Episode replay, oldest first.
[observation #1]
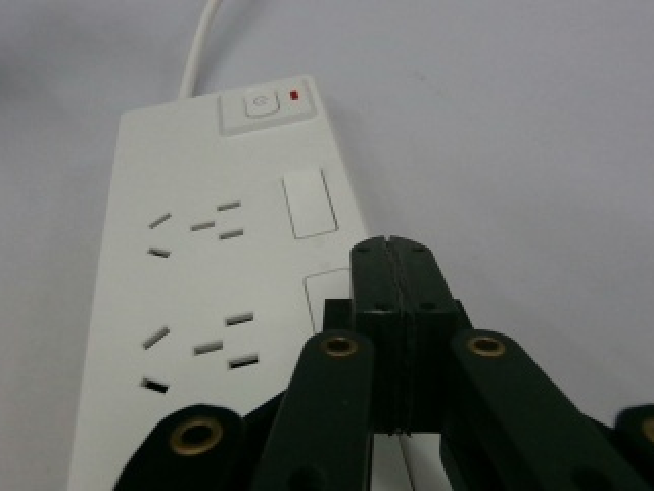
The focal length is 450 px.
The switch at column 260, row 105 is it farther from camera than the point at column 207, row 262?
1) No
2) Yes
2)

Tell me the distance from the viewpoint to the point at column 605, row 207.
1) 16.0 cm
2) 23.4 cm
1)

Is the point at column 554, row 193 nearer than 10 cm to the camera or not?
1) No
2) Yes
1)

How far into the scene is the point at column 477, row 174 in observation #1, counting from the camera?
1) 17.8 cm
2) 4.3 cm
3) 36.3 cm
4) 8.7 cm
1)

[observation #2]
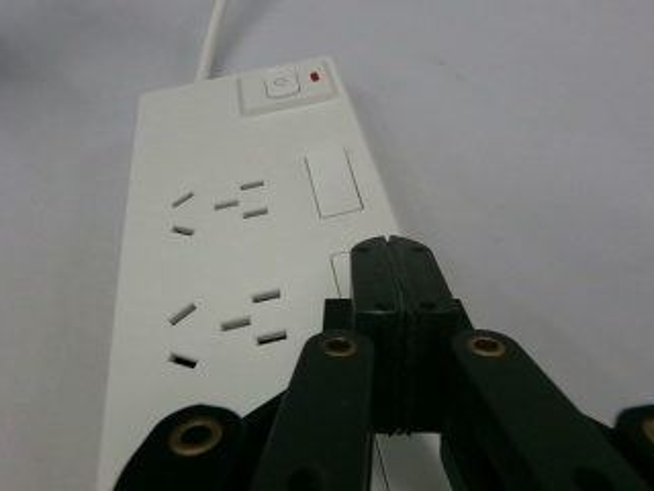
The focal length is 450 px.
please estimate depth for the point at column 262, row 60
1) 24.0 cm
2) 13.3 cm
1)

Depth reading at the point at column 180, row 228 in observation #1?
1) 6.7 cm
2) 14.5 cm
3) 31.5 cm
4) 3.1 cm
2)

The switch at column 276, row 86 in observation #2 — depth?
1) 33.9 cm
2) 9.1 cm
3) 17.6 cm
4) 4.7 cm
3)

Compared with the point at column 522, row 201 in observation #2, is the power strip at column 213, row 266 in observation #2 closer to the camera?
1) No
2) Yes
2)

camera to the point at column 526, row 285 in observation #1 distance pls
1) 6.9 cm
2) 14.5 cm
2)

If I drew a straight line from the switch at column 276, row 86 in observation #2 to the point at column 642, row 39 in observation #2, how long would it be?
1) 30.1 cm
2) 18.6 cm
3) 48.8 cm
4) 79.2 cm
2)

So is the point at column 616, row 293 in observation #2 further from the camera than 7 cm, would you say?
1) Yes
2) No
1)

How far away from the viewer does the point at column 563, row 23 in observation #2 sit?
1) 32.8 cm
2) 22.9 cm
2)

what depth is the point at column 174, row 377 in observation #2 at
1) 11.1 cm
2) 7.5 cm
1)

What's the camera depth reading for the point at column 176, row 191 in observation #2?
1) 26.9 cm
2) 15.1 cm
2)

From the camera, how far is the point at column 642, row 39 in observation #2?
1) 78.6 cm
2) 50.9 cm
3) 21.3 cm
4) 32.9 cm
3)

